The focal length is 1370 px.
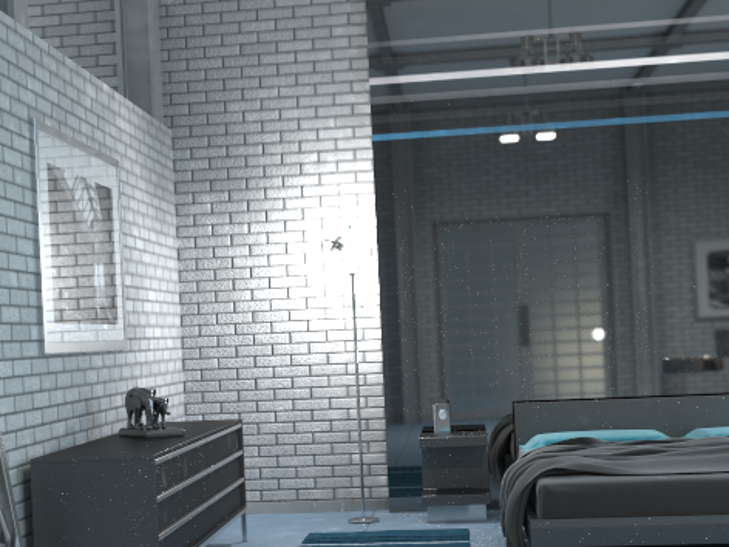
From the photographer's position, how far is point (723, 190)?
8.48 m

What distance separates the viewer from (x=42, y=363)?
19.0 ft

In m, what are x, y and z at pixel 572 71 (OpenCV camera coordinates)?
(1.26, -1.23, 8.57)

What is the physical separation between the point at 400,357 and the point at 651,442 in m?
1.83

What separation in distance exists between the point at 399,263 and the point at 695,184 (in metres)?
1.84

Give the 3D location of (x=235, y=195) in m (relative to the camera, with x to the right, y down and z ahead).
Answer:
(-0.83, -0.50, 8.83)

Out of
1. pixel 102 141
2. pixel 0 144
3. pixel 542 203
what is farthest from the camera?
pixel 542 203

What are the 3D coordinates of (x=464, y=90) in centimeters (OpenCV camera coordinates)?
(61, -113, 861)

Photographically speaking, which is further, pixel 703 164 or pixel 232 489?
pixel 703 164

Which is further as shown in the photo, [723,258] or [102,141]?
[723,258]

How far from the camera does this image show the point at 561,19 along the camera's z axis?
8.59 m

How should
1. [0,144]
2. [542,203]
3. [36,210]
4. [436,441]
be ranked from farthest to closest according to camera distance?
[542,203] → [436,441] → [36,210] → [0,144]

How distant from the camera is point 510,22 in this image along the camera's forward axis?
861 centimetres

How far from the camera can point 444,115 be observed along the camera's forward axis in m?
8.61

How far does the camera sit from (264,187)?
28.9ft

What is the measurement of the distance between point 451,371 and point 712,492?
2620 mm

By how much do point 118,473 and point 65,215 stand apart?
4.70 ft

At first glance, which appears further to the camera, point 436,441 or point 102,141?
point 436,441

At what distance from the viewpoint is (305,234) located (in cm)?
879

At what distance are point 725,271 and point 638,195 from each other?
69 centimetres

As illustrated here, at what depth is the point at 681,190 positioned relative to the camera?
8.49 meters

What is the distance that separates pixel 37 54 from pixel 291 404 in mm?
3435

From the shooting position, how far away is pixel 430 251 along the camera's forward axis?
28.2 feet
